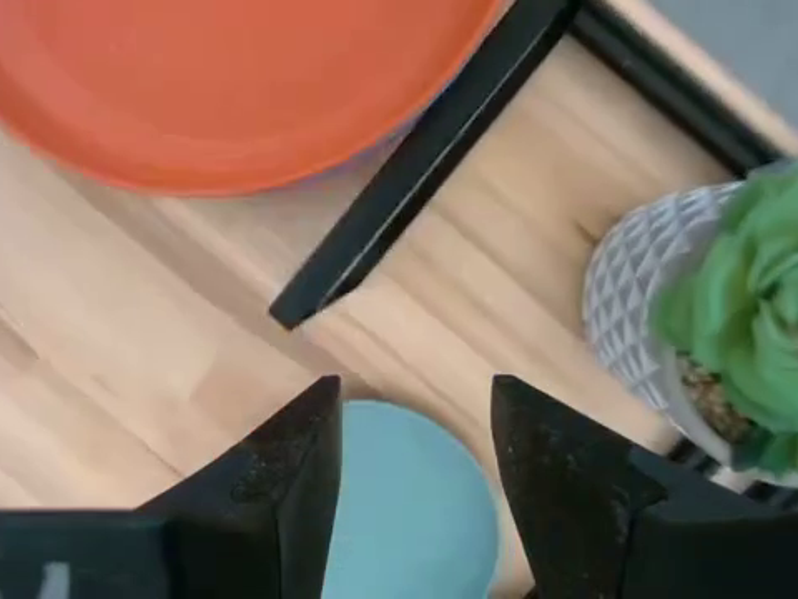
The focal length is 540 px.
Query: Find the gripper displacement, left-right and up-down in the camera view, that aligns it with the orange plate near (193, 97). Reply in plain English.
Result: In the wrist camera view, aligning the jaws with the orange plate near (193, 97) takes a move of 70mm left and 57mm up.
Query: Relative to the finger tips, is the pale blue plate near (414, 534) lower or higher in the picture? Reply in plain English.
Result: In the picture, the pale blue plate near (414, 534) appears lower than the finger tips.
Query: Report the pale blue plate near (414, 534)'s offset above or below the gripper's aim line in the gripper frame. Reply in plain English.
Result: The up/down move of the end effector in its own frame that lines it up with the pale blue plate near (414, 534) is 229mm down.
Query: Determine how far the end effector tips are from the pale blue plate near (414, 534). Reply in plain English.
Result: The separation between the fingertips and the pale blue plate near (414, 534) measures 305mm.
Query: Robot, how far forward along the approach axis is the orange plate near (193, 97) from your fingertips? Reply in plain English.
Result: Moving straight along its axis, the tool tip reaches the level of the orange plate near (193, 97) after 98mm.
